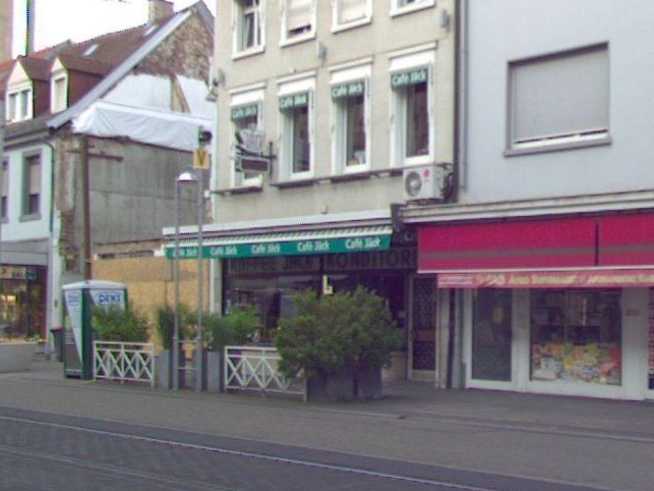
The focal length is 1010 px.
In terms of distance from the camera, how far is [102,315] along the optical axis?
24.5 m

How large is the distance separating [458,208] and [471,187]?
2.07 m

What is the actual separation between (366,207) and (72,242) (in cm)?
1410

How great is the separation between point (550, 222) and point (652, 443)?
5.68 meters

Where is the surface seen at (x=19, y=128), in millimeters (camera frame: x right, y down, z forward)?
(-10400, -3844, 36695)

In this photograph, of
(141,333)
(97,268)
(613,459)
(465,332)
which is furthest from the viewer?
(97,268)

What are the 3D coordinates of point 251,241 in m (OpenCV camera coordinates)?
(-1.63, -0.07, 23.21)

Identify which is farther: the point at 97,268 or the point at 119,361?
the point at 97,268

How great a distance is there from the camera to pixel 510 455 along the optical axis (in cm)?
1123

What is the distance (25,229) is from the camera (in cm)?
3505

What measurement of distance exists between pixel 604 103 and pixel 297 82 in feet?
28.8

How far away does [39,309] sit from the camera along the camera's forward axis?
35.2m

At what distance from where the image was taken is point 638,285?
625 inches

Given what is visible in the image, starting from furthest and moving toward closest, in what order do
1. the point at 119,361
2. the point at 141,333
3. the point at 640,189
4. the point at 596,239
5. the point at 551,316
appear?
the point at 141,333, the point at 119,361, the point at 551,316, the point at 640,189, the point at 596,239

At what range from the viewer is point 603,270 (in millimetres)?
16384

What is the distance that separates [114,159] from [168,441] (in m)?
23.8

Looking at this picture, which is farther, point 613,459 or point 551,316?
point 551,316

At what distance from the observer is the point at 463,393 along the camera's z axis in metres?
19.9

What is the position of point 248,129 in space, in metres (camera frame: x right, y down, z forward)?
(-1.82, -2.70, 25.14)

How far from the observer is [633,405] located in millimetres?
17008

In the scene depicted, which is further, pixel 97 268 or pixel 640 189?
pixel 97 268

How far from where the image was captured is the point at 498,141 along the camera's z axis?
20.1 m

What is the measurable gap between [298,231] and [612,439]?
35.3 ft
